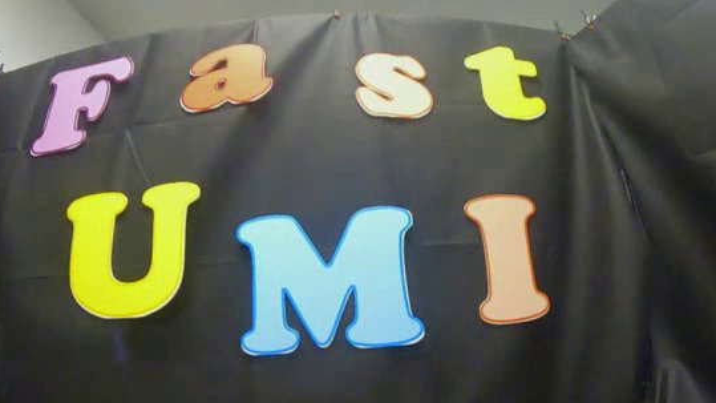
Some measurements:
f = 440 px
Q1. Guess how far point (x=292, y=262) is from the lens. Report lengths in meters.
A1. 0.795 meters

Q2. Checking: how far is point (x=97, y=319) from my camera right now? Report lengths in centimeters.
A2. 71.3 centimeters

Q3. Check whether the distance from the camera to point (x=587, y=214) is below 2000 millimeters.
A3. yes

